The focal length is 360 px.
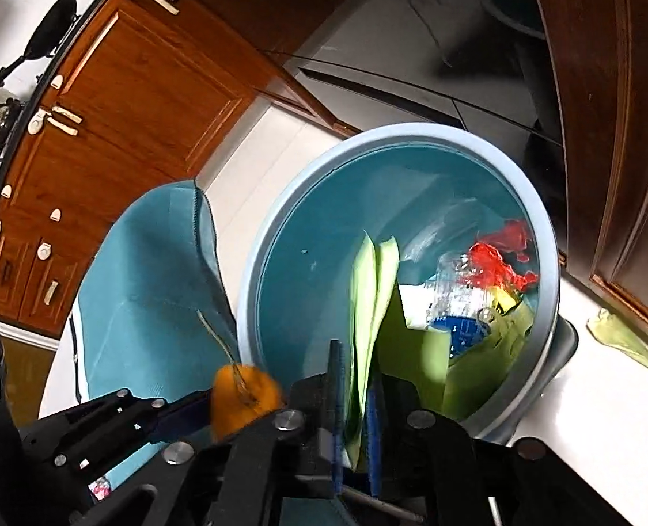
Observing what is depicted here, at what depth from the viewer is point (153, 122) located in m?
0.984

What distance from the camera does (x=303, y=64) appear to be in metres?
0.505

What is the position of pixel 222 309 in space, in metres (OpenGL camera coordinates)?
(-0.116, -0.053, -0.392)

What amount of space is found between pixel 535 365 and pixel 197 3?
69.2 centimetres

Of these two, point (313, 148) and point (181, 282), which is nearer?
point (181, 282)

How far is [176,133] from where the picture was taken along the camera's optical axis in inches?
41.44

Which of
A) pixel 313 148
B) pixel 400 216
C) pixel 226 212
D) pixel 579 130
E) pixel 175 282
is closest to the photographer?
pixel 579 130

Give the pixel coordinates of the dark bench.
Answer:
(18, 141)

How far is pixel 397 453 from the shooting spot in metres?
0.071

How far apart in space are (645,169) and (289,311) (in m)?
0.295

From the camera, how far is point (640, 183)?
15.4 cm

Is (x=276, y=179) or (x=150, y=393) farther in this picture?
(x=276, y=179)

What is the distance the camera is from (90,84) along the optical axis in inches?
31.15

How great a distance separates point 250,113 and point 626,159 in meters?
1.196

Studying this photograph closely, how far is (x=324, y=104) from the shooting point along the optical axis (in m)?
0.710

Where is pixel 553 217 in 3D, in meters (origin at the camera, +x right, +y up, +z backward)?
(0.254, 0.051, -0.331)

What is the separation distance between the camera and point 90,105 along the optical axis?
82.8 centimetres

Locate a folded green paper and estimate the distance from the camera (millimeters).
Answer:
(375,308), 113 millimeters

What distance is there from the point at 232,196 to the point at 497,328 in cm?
99.4

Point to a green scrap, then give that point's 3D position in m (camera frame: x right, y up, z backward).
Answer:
[637,342], at (0.469, -0.122, -0.367)
